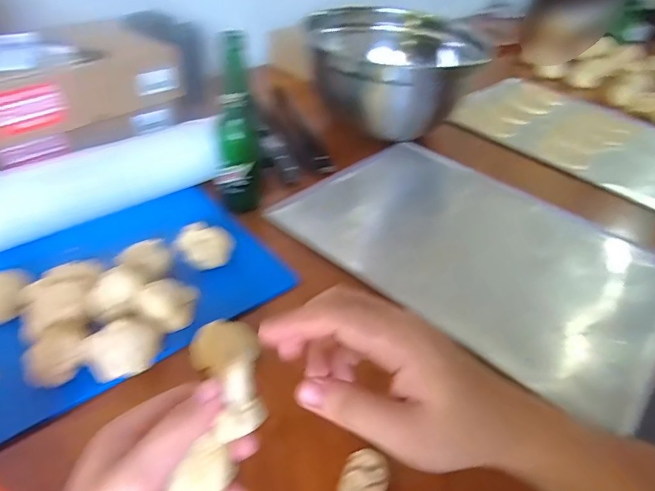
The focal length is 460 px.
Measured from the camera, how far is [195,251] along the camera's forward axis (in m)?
0.495

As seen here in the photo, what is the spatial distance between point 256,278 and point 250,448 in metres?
0.258

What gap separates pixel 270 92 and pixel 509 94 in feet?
1.744

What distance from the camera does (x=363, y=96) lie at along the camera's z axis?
734 mm

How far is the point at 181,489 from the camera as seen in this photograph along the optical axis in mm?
231

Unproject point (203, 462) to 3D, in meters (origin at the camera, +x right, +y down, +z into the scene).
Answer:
(-0.065, 0.113, 0.236)

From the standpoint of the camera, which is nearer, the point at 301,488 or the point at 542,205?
the point at 301,488

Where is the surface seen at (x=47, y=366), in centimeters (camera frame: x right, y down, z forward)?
(-23.9, 10.3, 38.3)

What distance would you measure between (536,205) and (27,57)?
0.729 m

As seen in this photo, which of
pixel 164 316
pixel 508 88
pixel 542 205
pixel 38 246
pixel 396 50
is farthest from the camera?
pixel 508 88

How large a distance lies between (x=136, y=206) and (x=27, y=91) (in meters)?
0.186

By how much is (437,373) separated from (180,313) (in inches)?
10.78

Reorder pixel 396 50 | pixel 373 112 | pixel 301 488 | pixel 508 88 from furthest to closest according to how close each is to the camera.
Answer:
pixel 508 88 > pixel 396 50 > pixel 373 112 > pixel 301 488

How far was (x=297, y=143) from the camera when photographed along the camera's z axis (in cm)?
73.7

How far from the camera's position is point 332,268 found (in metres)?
0.527

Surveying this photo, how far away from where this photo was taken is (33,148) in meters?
0.608

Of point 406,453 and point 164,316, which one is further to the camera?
point 164,316

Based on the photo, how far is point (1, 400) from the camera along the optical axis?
37.2 cm

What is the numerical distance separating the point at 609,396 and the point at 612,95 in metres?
0.861

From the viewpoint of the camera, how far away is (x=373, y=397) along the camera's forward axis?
237 millimetres

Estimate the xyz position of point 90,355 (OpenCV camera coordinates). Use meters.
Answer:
(-0.203, 0.094, 0.387)

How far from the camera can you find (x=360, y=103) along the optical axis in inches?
29.21
